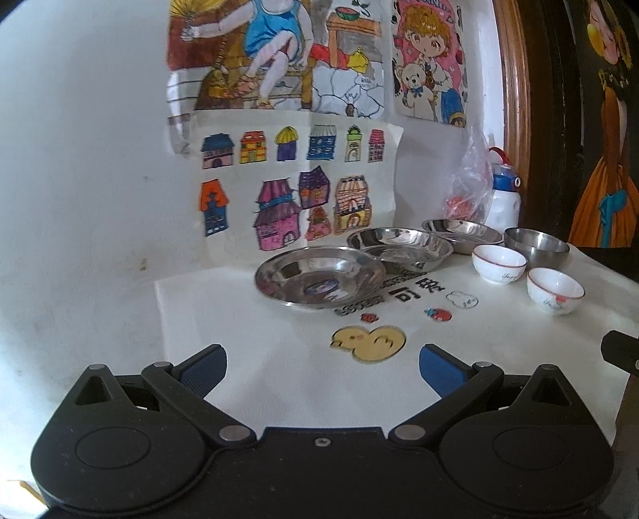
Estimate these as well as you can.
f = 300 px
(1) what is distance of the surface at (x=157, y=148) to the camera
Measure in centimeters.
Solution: 33.6
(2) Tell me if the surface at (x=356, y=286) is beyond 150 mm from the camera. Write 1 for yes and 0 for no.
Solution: 1
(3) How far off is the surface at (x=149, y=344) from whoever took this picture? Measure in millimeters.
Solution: 414
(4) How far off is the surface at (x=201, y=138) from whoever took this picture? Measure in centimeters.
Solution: 36.2
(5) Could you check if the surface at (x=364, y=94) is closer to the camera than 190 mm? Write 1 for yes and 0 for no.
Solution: 0
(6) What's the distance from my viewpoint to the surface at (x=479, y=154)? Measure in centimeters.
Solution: 54.5
